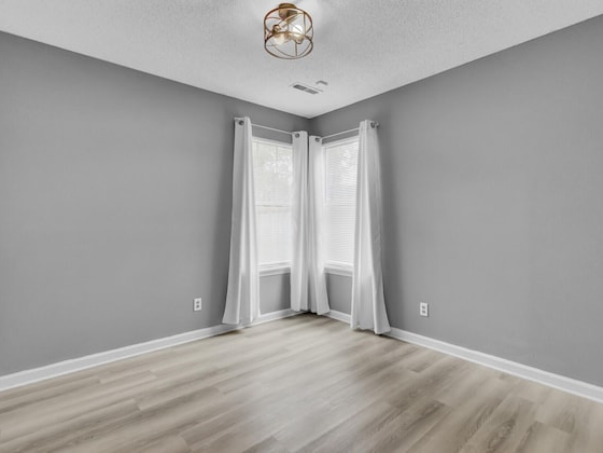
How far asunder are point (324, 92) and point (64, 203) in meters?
2.69

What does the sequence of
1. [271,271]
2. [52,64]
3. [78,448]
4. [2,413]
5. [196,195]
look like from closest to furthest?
[78,448]
[2,413]
[52,64]
[196,195]
[271,271]

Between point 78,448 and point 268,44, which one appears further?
point 268,44

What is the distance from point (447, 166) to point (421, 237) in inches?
28.9

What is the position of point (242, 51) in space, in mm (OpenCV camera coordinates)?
(-488, -1469, 2856)

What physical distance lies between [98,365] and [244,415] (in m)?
1.59

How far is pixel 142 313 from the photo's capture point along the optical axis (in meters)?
3.26

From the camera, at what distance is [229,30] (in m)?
2.55

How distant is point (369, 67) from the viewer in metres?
3.11

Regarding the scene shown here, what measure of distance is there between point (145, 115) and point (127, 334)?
6.76ft

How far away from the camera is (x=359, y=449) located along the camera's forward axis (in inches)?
73.1

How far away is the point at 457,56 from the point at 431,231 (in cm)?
157

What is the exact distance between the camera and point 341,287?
14.1ft

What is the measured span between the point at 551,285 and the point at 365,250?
68.6 inches

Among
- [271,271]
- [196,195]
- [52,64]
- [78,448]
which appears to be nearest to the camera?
[78,448]

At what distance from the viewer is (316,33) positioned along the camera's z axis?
101 inches

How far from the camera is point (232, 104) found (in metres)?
3.89

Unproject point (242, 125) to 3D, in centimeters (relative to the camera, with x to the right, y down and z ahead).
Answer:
(-66, -114, 385)

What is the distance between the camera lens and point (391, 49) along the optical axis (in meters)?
2.77

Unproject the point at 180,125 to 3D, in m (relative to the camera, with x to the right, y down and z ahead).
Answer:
(-1.23, -1.03, 3.50)

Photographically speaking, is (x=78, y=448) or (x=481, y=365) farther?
(x=481, y=365)

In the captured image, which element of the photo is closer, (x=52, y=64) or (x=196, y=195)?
(x=52, y=64)

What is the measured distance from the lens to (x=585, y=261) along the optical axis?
7.69 feet
